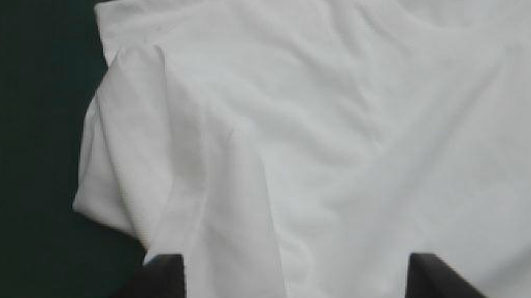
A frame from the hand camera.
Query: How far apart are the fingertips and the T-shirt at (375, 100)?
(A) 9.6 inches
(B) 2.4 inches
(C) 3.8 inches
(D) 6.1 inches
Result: A
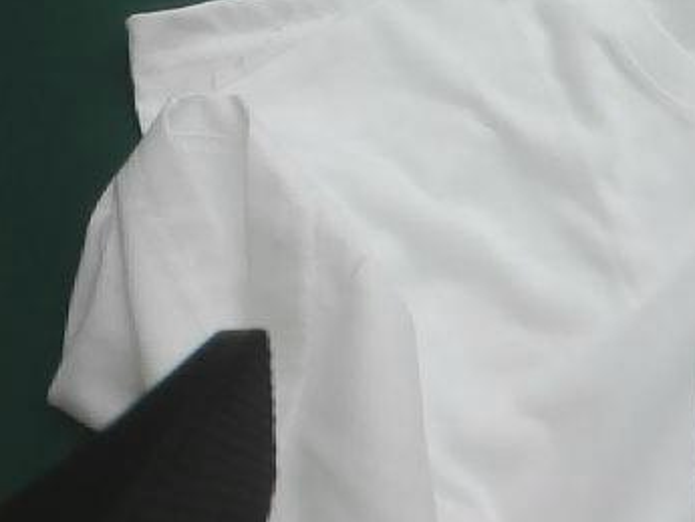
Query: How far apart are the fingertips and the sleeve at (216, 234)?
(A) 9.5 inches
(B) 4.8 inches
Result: A
